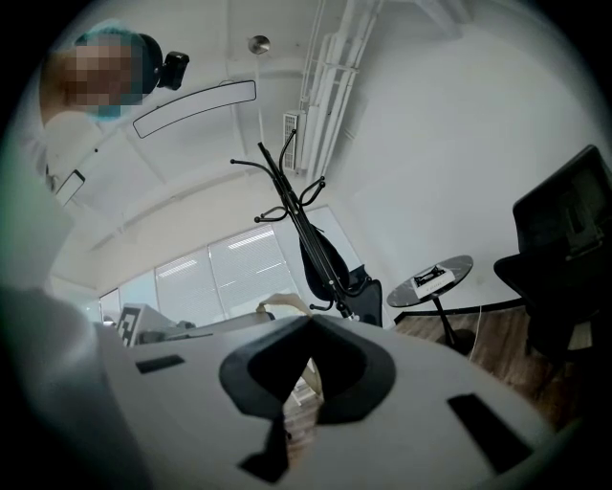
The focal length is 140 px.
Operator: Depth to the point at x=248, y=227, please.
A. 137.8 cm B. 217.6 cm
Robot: B. 217.6 cm
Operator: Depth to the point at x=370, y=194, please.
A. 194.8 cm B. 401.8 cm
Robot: A. 194.8 cm
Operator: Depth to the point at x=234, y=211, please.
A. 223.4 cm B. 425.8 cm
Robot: A. 223.4 cm
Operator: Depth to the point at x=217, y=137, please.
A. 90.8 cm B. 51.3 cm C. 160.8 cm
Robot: C. 160.8 cm
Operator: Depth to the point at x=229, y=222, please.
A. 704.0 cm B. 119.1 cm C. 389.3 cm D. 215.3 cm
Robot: D. 215.3 cm
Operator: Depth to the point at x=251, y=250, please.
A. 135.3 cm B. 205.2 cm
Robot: B. 205.2 cm
